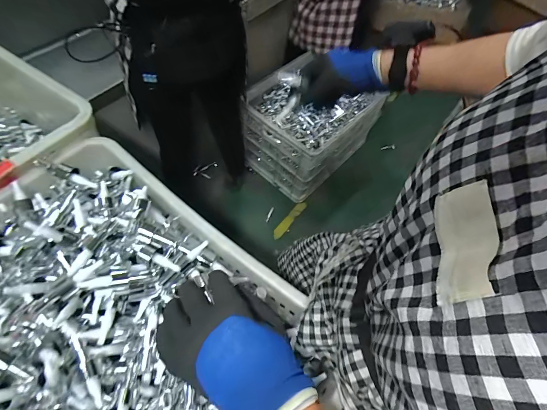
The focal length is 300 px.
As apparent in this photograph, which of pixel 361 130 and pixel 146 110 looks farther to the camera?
pixel 361 130

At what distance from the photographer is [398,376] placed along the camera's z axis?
6.83 inches

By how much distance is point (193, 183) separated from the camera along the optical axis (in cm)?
158.9

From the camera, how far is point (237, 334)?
0.955 feet

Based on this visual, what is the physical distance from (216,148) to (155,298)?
1.236 m

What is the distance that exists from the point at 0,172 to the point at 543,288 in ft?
1.884

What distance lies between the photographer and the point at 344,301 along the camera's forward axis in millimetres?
319

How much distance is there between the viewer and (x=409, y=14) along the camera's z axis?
6.752 ft

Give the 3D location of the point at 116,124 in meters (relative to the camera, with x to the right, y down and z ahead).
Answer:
(-0.567, -0.292, 1.094)

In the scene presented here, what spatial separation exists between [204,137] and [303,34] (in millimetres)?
765

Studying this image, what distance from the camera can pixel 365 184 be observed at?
1.826 m

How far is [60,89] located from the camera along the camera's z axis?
512 mm

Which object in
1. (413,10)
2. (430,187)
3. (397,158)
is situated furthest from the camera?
(413,10)

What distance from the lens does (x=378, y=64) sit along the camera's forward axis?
475 mm

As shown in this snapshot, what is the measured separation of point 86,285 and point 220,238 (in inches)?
6.83

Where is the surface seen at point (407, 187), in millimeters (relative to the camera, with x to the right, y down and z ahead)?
(103, -13, 234)

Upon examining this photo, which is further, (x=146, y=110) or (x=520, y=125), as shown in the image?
(x=146, y=110)

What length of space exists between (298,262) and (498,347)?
17.02 inches

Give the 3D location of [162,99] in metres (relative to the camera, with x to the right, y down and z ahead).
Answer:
(-0.430, -0.407, 1.169)

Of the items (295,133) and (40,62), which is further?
(295,133)

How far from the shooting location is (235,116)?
4.520 feet

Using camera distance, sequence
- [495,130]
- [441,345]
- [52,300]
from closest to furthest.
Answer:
[441,345]
[495,130]
[52,300]

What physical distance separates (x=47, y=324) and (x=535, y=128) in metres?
0.484
